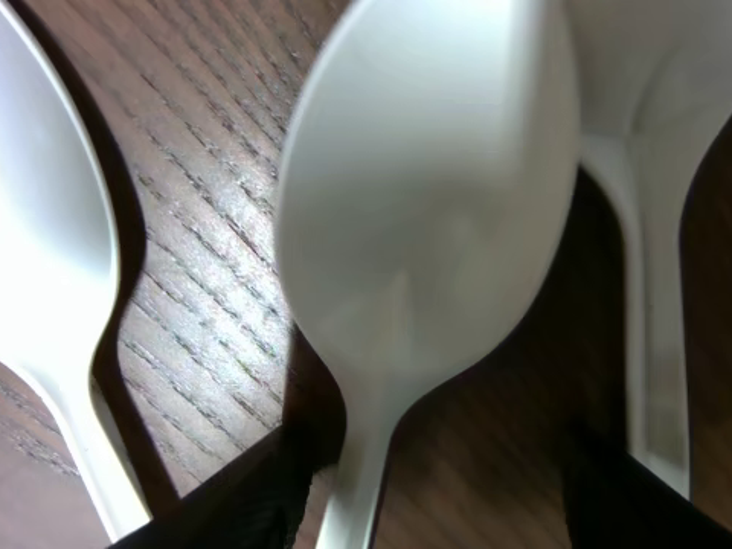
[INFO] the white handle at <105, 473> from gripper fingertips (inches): 2.4
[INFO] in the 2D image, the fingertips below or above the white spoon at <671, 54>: below
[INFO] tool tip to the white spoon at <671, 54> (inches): 3.1
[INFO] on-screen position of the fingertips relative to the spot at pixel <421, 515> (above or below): above
